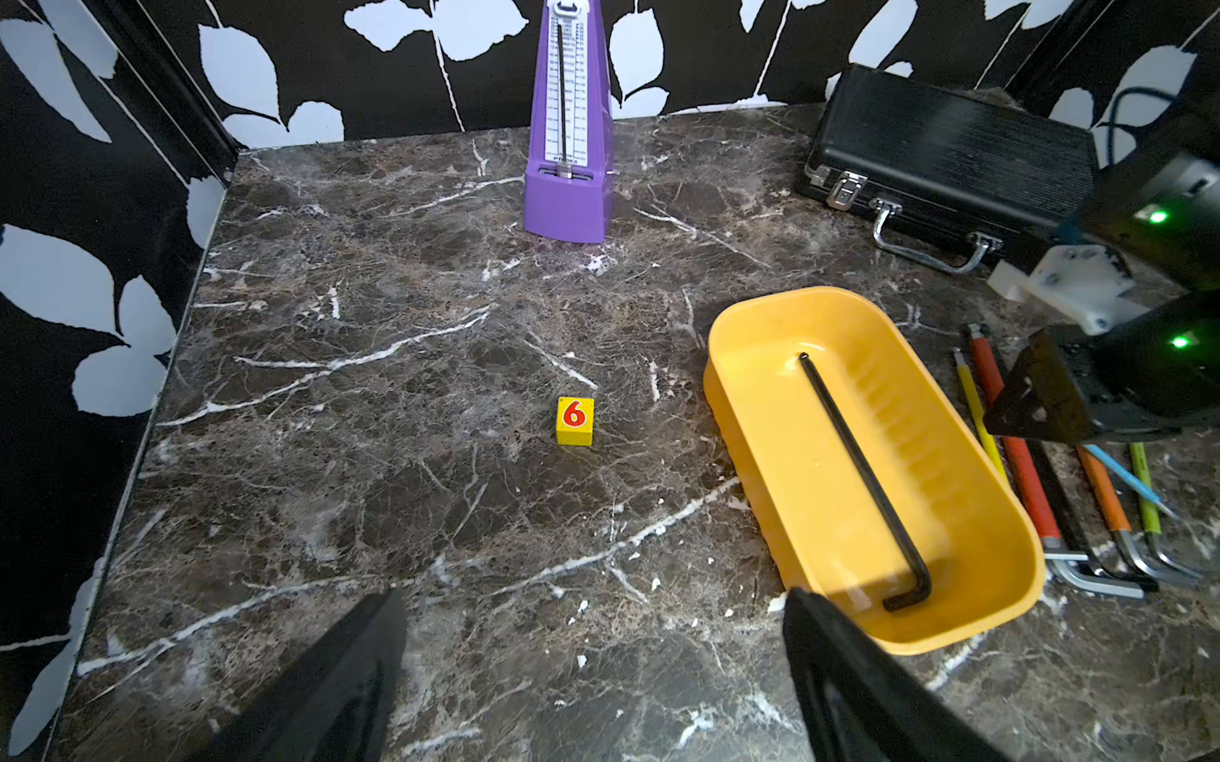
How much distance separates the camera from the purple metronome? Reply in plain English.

0.433 m.

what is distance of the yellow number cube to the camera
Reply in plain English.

It's about 0.339 m away.

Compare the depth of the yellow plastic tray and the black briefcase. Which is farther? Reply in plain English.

The black briefcase, it's more distant.

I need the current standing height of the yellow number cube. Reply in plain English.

Its top is 0.029 m up.

